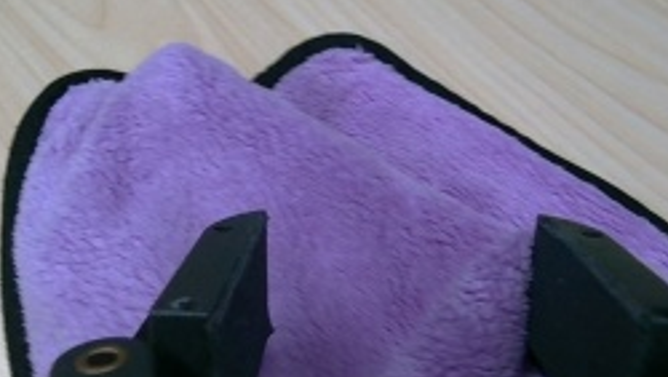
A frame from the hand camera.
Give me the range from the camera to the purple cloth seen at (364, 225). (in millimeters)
The camera is 141 millimeters from the purple cloth seen at (364, 225).
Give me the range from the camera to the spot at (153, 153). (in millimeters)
The camera is 160 millimeters from the spot at (153, 153).
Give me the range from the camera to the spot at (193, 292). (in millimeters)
The camera is 74 millimeters from the spot at (193, 292).
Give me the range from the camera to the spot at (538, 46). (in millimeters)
The camera is 208 millimeters from the spot at (538, 46).
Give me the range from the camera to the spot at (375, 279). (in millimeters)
The camera is 131 millimeters from the spot at (375, 279).
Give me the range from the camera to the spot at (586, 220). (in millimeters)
The camera is 158 millimeters from the spot at (586, 220).
